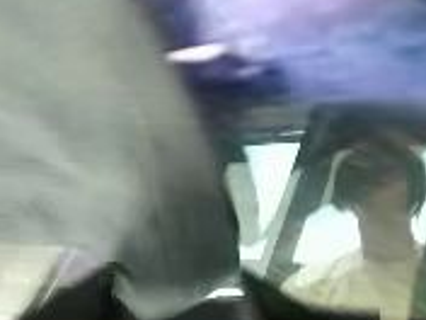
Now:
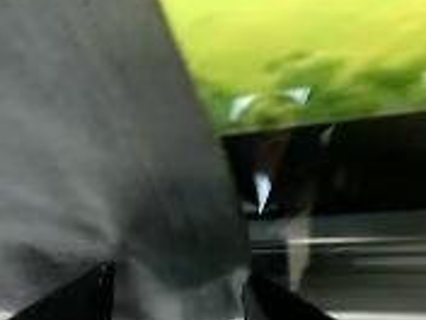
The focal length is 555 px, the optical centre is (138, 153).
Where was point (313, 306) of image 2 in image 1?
on the gripper
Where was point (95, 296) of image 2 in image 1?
on the gripper
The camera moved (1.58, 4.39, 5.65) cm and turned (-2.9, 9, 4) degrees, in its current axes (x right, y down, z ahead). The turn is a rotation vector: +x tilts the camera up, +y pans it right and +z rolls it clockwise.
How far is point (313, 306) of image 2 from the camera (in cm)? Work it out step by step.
Same point in image 1: it moves with the camera, so can't triangulate
Estimated depth ≈ 11.7 cm
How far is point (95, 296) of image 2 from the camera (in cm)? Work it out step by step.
Same point in image 1: it moves with the camera, so can't triangulate
Estimated depth ≈ 14.5 cm
